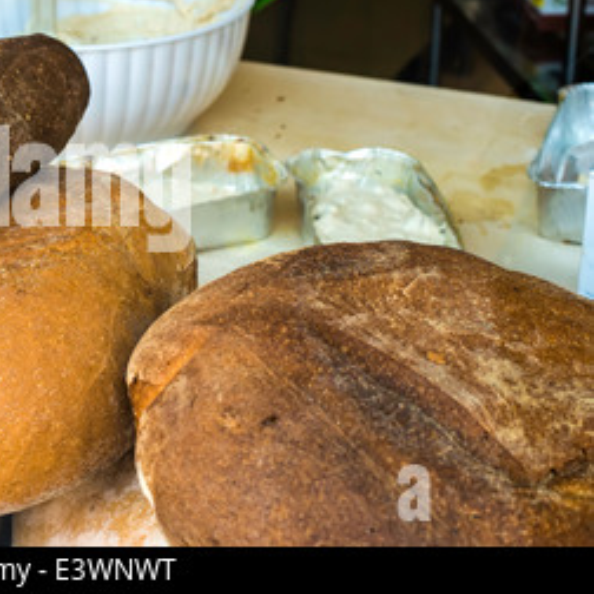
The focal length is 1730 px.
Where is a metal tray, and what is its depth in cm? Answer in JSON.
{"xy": [201, 185], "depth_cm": 141.8}
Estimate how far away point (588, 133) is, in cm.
144.6
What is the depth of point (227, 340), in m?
0.972
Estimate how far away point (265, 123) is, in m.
1.627
